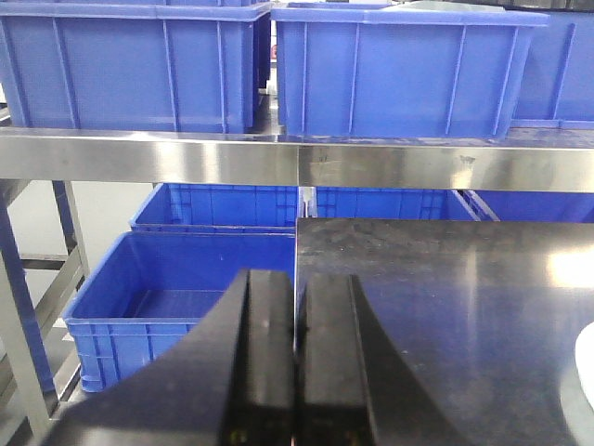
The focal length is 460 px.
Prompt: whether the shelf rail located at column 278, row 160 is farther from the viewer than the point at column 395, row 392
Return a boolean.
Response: True

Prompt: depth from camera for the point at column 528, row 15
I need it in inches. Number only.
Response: 22.0

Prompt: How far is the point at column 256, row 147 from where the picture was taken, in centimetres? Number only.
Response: 58.1

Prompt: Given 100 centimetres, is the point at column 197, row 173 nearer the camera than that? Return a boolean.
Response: True

